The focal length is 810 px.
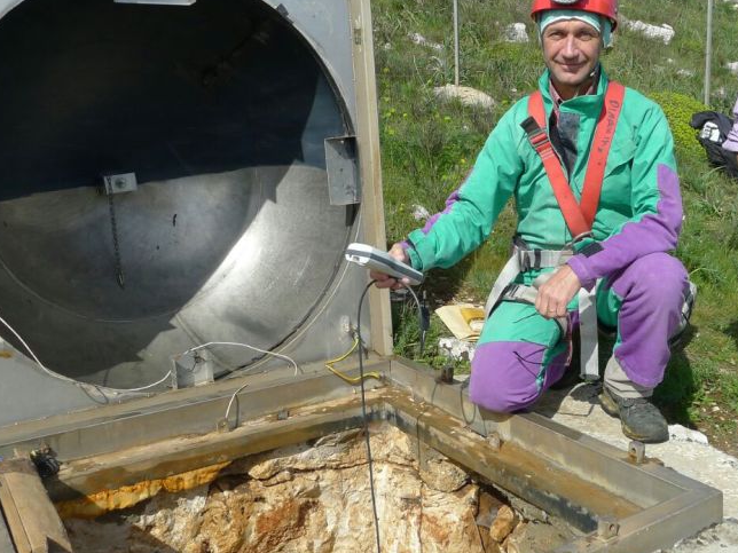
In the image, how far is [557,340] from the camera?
289 cm

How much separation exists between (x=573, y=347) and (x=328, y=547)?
51.4 inches

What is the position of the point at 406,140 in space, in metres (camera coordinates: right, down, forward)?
(0.27, -0.96, 5.65)

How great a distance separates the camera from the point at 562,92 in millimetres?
2768

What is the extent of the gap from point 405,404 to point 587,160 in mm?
1115

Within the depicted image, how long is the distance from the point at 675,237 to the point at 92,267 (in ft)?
7.34

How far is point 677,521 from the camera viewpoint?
2008mm

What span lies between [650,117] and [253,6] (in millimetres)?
1486

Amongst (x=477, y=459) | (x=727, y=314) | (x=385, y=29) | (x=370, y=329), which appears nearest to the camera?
(x=477, y=459)

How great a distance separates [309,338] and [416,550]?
0.94m

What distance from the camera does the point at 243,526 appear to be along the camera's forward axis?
309cm

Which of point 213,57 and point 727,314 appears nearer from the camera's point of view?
point 213,57

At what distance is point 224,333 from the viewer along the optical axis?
330 cm

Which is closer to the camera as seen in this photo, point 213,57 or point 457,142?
point 213,57

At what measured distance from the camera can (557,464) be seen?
2496 millimetres

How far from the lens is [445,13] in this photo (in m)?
9.27

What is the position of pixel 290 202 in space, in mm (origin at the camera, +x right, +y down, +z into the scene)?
(-319, -309, 3381)

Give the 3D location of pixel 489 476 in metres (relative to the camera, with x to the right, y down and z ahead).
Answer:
(0.39, 0.65, 2.60)

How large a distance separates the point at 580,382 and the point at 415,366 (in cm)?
67

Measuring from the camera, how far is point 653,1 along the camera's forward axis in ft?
45.1

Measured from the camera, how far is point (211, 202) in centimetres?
350

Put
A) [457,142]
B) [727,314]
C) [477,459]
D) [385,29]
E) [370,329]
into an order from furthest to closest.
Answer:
[385,29], [457,142], [727,314], [370,329], [477,459]

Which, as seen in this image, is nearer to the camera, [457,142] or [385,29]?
[457,142]
